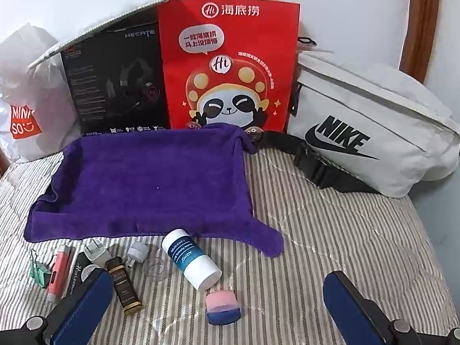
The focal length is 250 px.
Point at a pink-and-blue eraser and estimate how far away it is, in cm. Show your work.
Pixel: (223, 309)
Edges: (206, 310), (238, 304)
Span in pixels = √((238 - 206)² + (310 - 304)²) = 33 px
True span ≈ 3.4 cm
Depth = focal length × true span / span in pixels = 250 × 3.4 / 33 = 25.8 cm
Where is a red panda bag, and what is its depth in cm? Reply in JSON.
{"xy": [227, 51], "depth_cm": 35.8}
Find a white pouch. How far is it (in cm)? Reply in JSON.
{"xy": [31, 104], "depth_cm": 34.4}
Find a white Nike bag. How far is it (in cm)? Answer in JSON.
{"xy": [370, 118], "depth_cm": 32.6}
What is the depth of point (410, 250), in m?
0.298
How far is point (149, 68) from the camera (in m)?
0.390
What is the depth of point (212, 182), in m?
0.393
